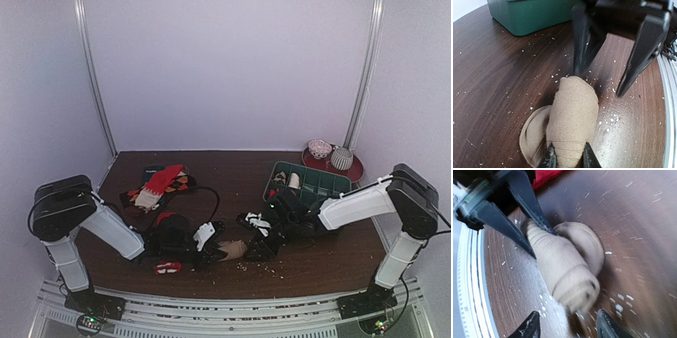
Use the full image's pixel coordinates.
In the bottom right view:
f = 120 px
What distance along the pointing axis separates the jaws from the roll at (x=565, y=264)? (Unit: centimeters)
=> Roughly 1.6 cm ahead of the tips.
